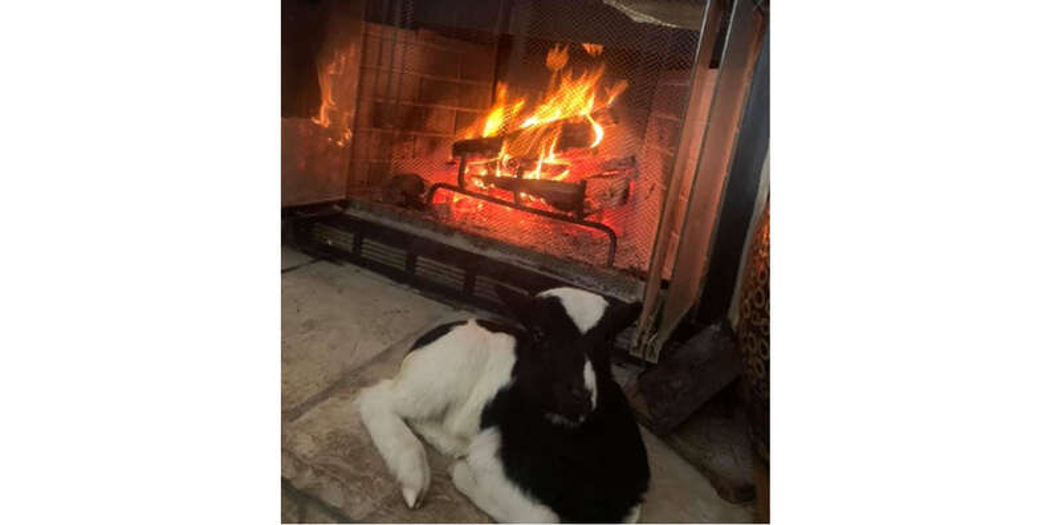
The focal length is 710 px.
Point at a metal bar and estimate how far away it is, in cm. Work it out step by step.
Pixel: (534, 212)
Opposite edges: (431, 186), (615, 239)
Size in the image = √((615 − 431)² + (239 − 186)²) = 191 px
True size ≈ 44.7 cm
Depth = focal length × true size ÷ size in the image = 710 × 44.7 ÷ 191 = 166.2 cm
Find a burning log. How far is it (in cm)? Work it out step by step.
Pixel: (537, 137)
Opposite edges: (452, 153), (617, 121)
Size in the image = √((617 − 452)² + (153 − 121)²) = 168 px
True size ≈ 44.0 cm
Depth = focal length × true size ÷ size in the image = 710 × 44.0 ÷ 168 = 186.0 cm
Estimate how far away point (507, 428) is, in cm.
109.0
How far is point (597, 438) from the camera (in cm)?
107.1
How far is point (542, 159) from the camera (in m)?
1.88
